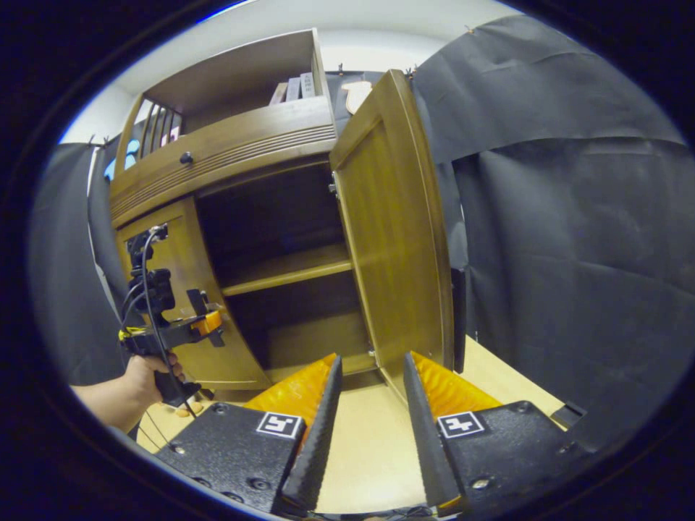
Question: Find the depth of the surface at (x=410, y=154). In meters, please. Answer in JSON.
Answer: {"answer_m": 0.130}

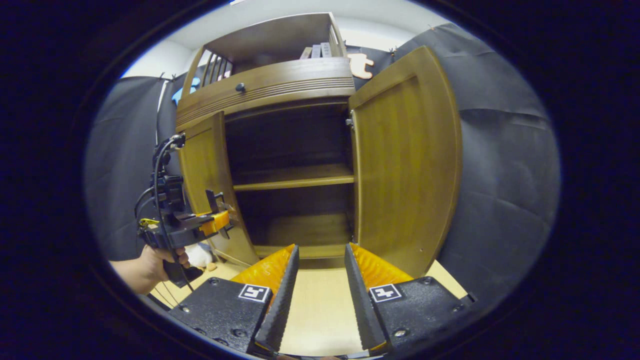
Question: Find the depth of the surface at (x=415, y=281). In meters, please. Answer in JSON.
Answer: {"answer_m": 0.063}

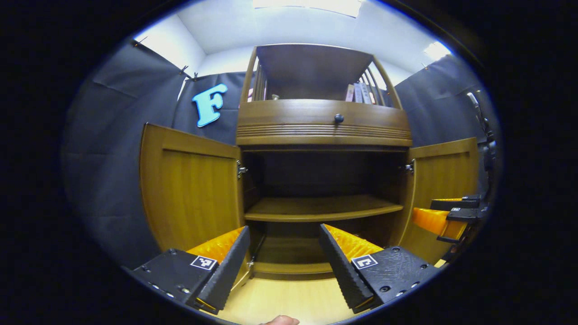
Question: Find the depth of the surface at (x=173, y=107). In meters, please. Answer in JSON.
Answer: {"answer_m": 0.591}

